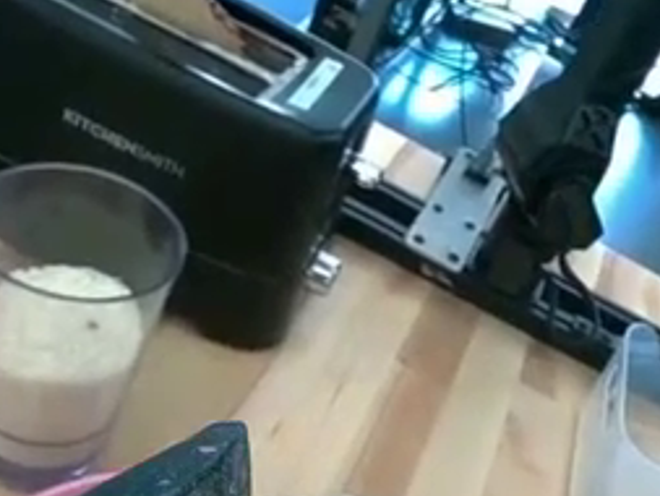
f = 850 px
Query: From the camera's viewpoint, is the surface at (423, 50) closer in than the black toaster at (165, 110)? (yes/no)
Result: No.
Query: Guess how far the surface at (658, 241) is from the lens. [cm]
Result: 257
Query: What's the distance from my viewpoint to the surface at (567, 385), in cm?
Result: 62
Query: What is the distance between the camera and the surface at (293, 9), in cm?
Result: 287
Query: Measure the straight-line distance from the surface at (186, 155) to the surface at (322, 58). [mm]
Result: 115
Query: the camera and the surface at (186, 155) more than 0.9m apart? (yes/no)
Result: No.
